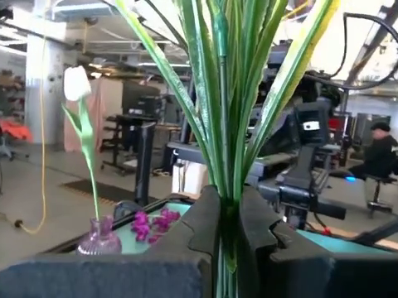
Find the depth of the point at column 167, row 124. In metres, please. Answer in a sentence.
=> The camera is separated from the point at column 167, row 124 by 4.591 m.
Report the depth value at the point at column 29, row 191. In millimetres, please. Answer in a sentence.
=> The distance between the lens and the point at column 29, row 191 is 3103 mm.
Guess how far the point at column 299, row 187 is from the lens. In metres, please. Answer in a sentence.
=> In this image, the depth of the point at column 299, row 187 is roughly 0.654 m.
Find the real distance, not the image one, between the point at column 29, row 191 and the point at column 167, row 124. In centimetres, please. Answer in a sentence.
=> Between the point at column 29, row 191 and the point at column 167, row 124, the distance is 225.9 cm.
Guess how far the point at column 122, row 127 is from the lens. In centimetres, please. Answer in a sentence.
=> The point at column 122, row 127 sits 443.8 cm from the camera.
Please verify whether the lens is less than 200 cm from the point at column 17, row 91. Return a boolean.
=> False
